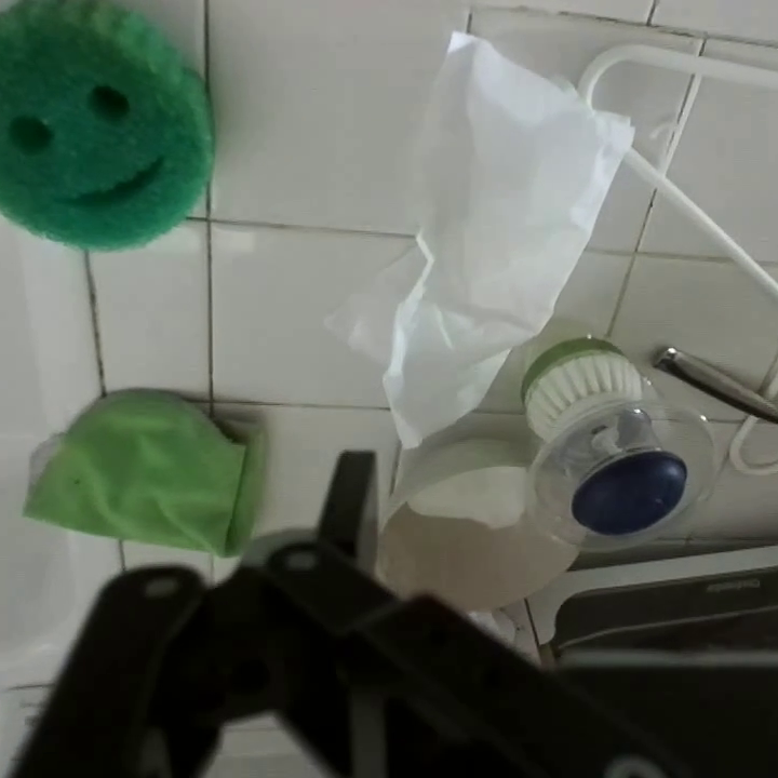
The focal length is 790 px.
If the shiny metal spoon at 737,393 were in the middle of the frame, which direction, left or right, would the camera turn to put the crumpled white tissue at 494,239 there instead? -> left
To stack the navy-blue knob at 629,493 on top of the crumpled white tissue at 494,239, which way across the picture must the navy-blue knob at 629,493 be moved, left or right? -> left
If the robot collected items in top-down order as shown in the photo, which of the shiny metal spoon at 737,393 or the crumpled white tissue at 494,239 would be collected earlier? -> the crumpled white tissue
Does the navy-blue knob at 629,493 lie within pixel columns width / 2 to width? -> yes
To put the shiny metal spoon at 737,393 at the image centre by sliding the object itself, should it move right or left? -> left
